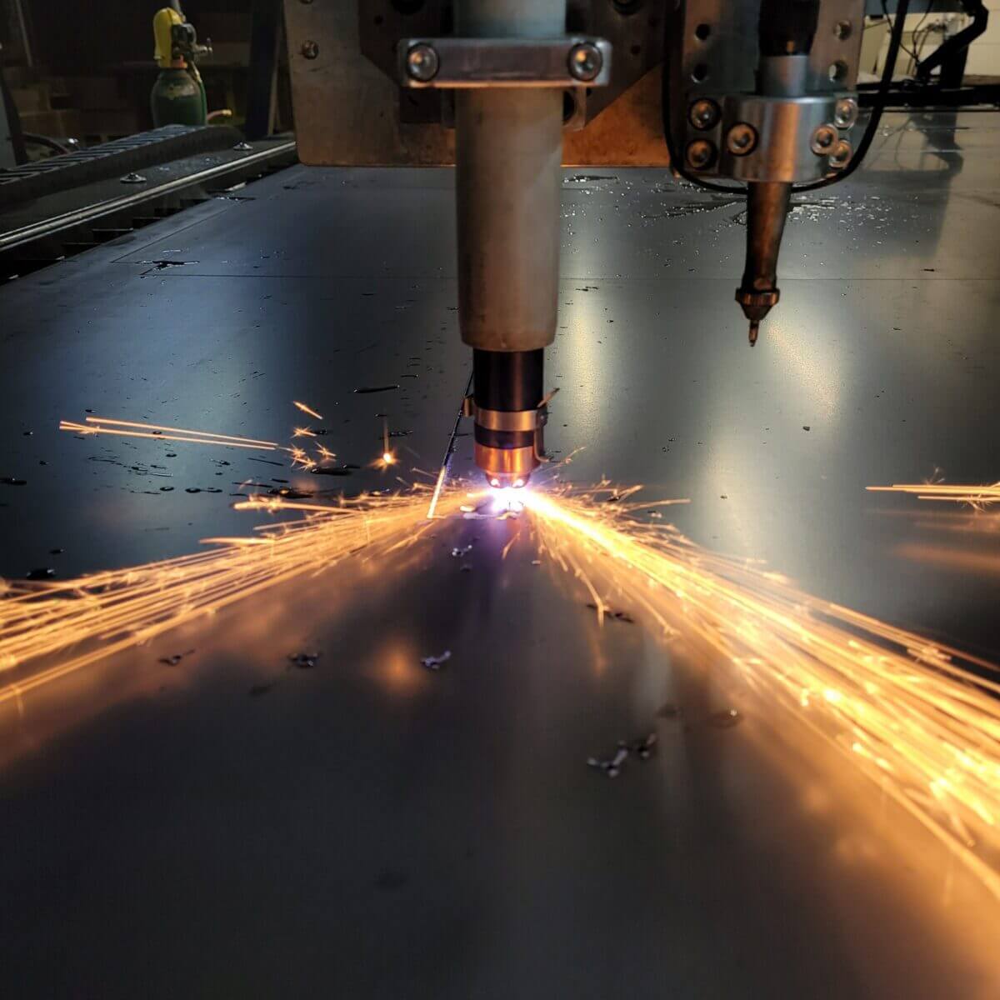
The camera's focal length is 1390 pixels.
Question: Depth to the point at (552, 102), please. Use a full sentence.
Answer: The camera sees the point at (552, 102) at a depth of 70.4 cm.

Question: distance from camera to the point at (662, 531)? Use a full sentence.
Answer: The depth at the point at (662, 531) is 86.1 cm.

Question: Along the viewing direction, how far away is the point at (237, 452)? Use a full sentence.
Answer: The point at (237, 452) has a depth from the camera of 95.7 cm.

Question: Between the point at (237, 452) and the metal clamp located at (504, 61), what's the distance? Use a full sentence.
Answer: The point at (237, 452) and the metal clamp located at (504, 61) are 38.0 cm apart.

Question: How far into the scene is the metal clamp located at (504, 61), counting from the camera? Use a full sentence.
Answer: The estimated depth of the metal clamp located at (504, 61) from the camera is 67.8 cm.

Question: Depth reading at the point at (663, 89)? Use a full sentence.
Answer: The depth at the point at (663, 89) is 77.3 cm.

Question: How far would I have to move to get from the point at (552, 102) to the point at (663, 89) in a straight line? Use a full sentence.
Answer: The distance separating the point at (552, 102) and the point at (663, 89) is roughly 9.8 cm.

